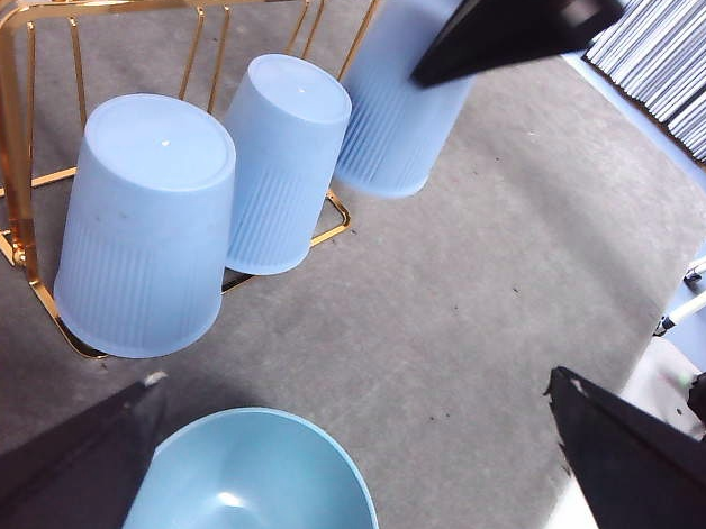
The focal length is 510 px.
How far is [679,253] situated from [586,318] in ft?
0.835

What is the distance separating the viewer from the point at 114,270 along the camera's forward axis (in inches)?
8.59

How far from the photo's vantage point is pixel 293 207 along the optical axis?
28.6cm

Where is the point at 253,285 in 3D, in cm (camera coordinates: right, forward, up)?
(-7.2, 36.9, -1.5)

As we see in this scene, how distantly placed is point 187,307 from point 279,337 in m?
0.117

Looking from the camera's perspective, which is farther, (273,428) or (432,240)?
(432,240)

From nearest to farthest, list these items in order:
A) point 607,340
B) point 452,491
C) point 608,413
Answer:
1. point 608,413
2. point 452,491
3. point 607,340

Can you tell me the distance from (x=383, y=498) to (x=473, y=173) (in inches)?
14.56

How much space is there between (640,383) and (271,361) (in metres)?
0.356

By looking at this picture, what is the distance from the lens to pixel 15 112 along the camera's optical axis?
21.2 centimetres

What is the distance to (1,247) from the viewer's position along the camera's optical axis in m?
0.309

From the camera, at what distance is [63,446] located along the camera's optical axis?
0.089 m

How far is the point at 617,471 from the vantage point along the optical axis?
0.091 metres

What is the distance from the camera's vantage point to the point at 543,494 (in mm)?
368

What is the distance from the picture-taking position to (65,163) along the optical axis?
363 mm

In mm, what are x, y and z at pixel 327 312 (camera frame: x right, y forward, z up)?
(-19, 382, -36)

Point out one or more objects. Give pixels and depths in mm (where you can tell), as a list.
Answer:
- ribbed pale panel [666, 49]
- bowl [255, 476]: 278 mm

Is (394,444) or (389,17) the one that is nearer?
(389,17)
